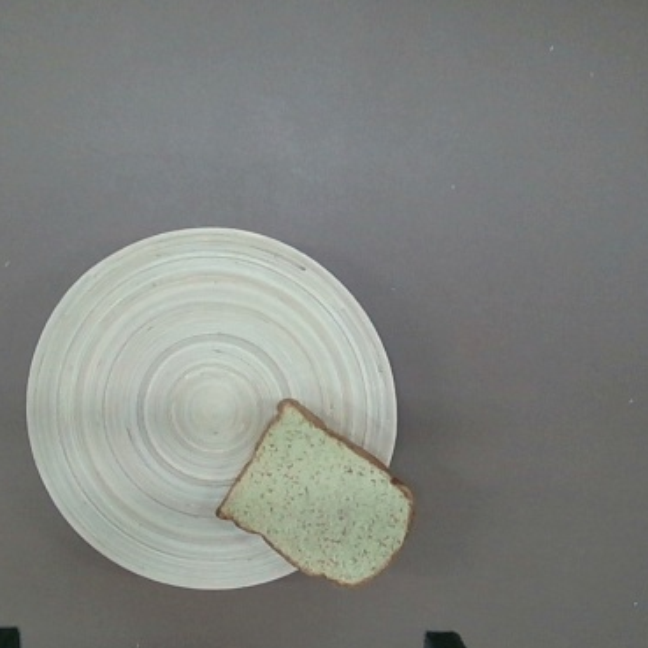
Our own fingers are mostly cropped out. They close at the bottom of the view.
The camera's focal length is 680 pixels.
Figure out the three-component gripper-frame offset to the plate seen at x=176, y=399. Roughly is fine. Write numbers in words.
Sixty-nine millimetres to the left, then fifteen millimetres up, then four hundred nineteen millimetres forward.
